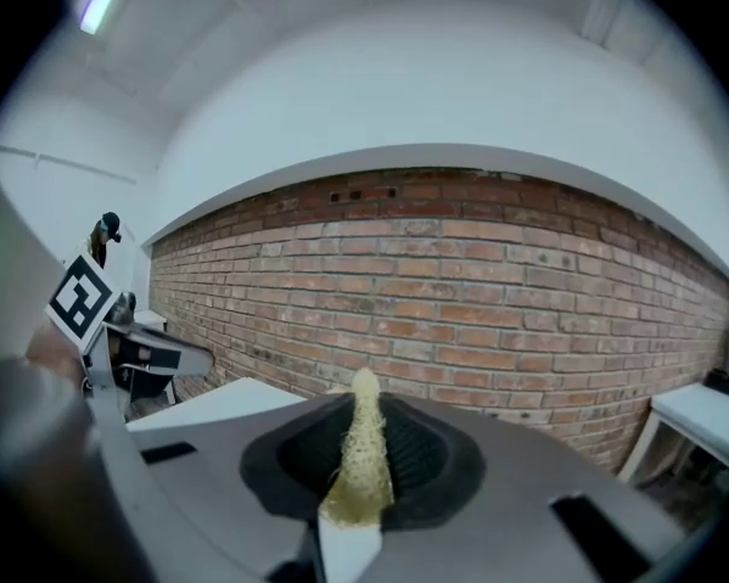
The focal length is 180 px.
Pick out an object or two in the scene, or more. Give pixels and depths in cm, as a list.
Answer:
- sponge (364, 463): 7.7 cm

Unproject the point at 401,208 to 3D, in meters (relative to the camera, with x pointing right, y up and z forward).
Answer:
(0.107, 0.246, 0.515)

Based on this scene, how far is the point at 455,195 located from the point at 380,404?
56.6cm

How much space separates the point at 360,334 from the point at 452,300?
0.278m

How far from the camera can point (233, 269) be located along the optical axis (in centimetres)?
72.9

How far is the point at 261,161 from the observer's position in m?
0.520

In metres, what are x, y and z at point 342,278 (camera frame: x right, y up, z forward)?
(-0.067, 0.041, 0.562)

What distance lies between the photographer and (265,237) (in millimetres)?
671

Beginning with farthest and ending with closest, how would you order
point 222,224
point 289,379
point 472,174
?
point 222,224
point 289,379
point 472,174

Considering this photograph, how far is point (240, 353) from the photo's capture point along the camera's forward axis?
700 mm

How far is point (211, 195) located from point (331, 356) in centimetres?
84.1

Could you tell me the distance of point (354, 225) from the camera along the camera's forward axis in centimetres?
55.7

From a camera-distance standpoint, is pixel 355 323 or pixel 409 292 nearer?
pixel 409 292

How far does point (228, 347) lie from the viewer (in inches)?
28.67

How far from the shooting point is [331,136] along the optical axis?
17.19 inches

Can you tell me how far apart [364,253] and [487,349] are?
44.4 centimetres

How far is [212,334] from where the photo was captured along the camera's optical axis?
77.5 centimetres

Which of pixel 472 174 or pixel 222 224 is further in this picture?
pixel 222 224
